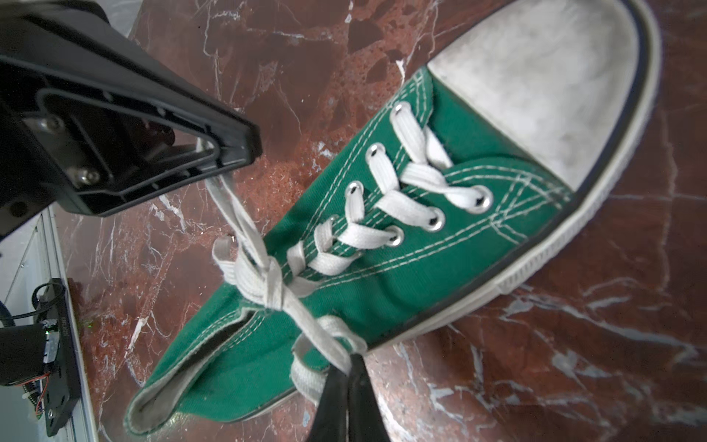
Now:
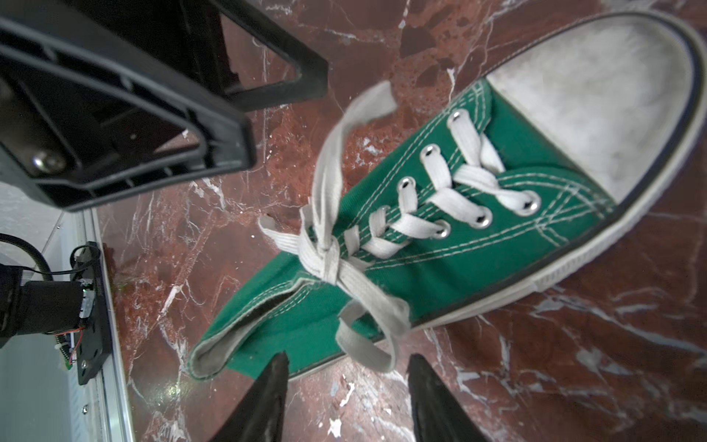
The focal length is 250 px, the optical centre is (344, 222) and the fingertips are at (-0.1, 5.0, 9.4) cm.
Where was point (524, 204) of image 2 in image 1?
[475, 200]
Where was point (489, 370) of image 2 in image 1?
[463, 384]
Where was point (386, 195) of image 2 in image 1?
[334, 203]
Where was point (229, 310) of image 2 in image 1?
[175, 348]
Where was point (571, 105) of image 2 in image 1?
[514, 87]
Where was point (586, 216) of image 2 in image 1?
[542, 207]
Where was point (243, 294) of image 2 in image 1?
[190, 329]
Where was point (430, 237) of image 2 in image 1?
[382, 246]
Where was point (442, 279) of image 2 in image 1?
[400, 291]
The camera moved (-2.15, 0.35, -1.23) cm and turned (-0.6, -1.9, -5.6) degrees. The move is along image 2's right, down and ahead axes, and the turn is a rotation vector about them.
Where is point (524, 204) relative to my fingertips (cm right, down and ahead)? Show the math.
Same point in image 1: (475, 200)
Lens distortion: small
Corrected for the turn = (475, 200) rotated by (0.6, 1.9, 5.6) degrees = (488, 210)
Shift in x = 488 - 524 = -36 px
Pixels from centre = 488 - 344 = 144 px
Depth = (focal length × move right - pixels from centre × move ahead) / shift = (250 × (-2.15) - 144 × (-1.23)) / (-36) = (-537.5 - (-177.12)) / (-36) = -360.38 / (-36) = 10.0 cm
Right of the camera = (x - centre x) × depth / focal length = (524 - 344) × 10.0 / 250 = 7.2 cm
Down from the camera = (y - centre y) × depth / focal length = (204 - 222) × 10.0 / 250 = -0.7 cm
From the fingertips = (right, down, depth) - fingertips = (7.2, -0.7, 10.0) - (-0.1, 5.0, 9.4) = (7.3, -5.7, 0.6) cm
Is that point where the fingertips would close? no
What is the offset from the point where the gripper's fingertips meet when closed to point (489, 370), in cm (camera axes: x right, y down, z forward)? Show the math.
Same point in image 1: (463, 384)
Lens distortion: small
Corrected for the turn = (463, 384) rotated by (0.6, 1.9, 5.6) degrees = (456, 394)
Shift in x = 456 - 489 = -33 px
Pixels from centre = 456 - 344 = 112 px
Depth = (focal length × move right - pixels from centre × move ahead) / shift = (250 × (-2.15) - 112 × (-1.23)) / (-33) = (-537.5 - (-137.76)) / (-33) = -399.74 / (-33) = 12.1 cm
Right of the camera ≈ 7.0 cm
Down from the camera ≈ 6.7 cm
From the fingertips = (right, down, depth) - fingertips = (7.0, 6.7, 12.1) - (-0.1, 5.0, 9.4) = (7.1, 1.7, 2.7) cm
Is that point where the fingertips would close? no
